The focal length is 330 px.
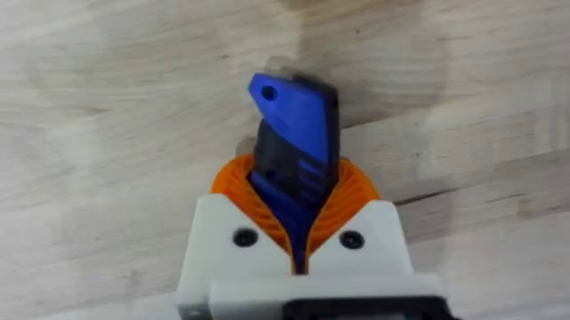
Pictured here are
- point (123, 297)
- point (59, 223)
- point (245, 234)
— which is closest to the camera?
point (245, 234)

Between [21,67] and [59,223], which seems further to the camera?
[59,223]

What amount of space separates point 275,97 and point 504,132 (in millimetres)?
139

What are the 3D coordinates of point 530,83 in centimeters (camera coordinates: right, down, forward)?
(13.6, -4.1, 18.3)

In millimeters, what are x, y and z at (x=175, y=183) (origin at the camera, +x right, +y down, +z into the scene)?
(-70, 17, 203)

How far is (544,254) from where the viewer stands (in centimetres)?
22.8

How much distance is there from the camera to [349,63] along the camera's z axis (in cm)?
17.7

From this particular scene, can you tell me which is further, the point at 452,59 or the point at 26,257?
the point at 26,257

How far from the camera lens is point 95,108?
185 millimetres

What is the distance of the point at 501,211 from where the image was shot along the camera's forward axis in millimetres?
214

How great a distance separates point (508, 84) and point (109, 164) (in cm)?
23.7

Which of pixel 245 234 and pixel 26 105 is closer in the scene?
pixel 245 234

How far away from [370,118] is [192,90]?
102 mm

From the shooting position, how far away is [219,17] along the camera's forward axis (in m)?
0.17

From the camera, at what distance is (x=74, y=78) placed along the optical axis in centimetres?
17.8

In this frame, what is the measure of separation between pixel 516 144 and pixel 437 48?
0.08m

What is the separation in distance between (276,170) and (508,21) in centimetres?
14.5

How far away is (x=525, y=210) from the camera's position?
0.21 m

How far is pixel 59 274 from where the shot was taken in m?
0.23

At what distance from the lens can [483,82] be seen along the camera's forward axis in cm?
18.2

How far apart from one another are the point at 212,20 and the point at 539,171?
215 mm

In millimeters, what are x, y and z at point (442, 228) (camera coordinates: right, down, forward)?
(103, 49, 218)

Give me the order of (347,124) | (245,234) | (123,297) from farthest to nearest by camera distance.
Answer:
(123,297) > (347,124) > (245,234)
